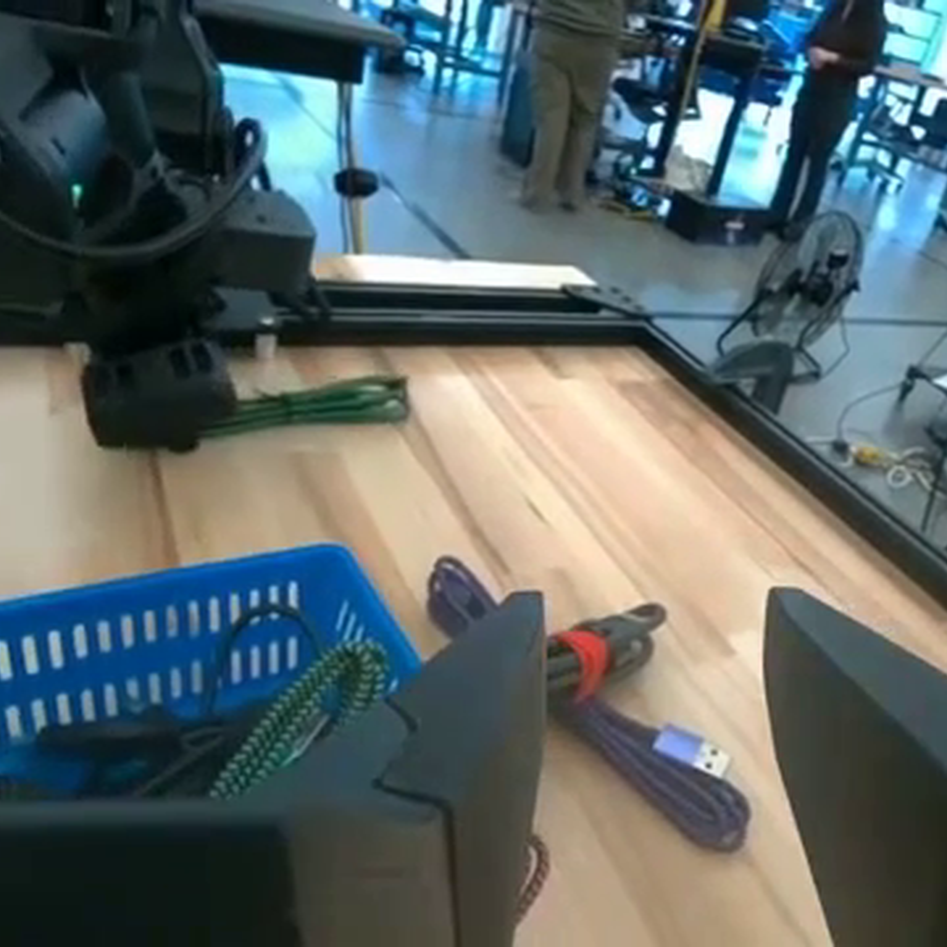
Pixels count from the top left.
Would moving the gripper 0.2 m in its pointing direction leave it still before the blue basket seen at column 90, row 653?
=> No.
How far do the fingertips need to slide left or right to match up with the red strap seen at column 580, row 640? Use a full sentence.
=> The left/right gap between the gripper fingers and the red strap seen at column 580, row 640 measures 0.012 m left.
Check: the blue basket seen at column 90, row 653 lies to the left of the end effector?
=> Yes.
As seen by the hand camera, should the hand move up or down to line up on the red strap seen at column 580, row 640? Use a full sentence.
=> In the wrist camera image, pointing straight at the red strap seen at column 580, row 640 requires the gripper to move down.
Vertically, in the gripper's view, how far is the blue basket seen at column 90, row 653 from the jaws' center line? Use a full sentence.
=> Aligning the fingers with the blue basket seen at column 90, row 653, as seen in the wrist camera, takes a vertical move of 0.095 m down.
